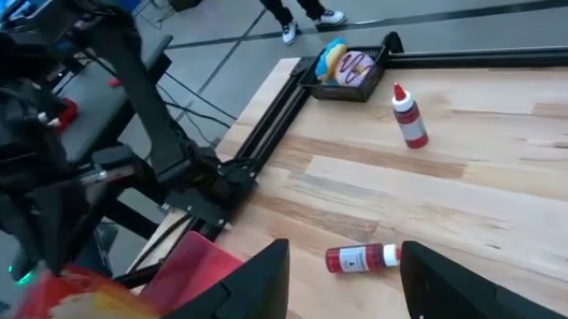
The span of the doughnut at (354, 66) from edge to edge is 5.5 centimetres.
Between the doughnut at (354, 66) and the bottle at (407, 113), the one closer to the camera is the bottle.
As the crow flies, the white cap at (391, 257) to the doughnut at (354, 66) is 38.9 centimetres.
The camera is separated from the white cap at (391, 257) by 44.6 centimetres.
